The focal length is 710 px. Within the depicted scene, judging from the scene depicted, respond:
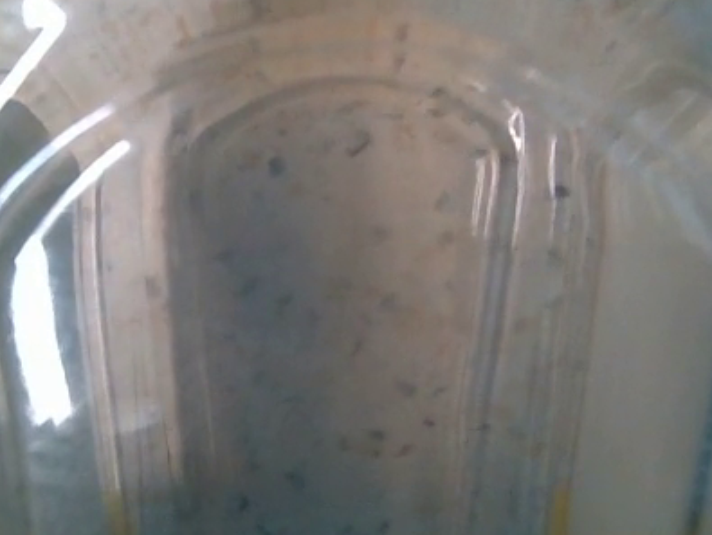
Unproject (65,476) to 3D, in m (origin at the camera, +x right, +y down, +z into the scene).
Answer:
(-0.041, 0.030, 0.098)

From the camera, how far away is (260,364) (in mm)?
96

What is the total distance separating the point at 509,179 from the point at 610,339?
0.089ft

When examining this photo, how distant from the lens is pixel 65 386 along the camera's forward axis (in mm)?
95

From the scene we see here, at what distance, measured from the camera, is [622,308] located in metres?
0.10

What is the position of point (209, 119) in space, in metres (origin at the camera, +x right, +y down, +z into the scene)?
(-0.018, -0.019, 0.088)

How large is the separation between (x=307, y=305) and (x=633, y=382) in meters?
0.05

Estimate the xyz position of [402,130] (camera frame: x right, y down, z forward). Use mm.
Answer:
(6, -17, 91)

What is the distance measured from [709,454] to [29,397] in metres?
0.10

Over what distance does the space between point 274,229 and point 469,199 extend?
0.03m

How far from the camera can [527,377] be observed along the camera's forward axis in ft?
0.33

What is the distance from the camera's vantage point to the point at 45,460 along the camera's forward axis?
0.10 metres

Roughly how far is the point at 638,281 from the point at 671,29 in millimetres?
33

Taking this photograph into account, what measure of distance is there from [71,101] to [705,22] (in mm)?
81

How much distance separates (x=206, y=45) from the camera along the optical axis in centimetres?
8.6

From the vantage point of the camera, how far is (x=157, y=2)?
85 millimetres

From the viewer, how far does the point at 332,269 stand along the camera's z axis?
94 mm

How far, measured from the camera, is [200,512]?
10.0 centimetres
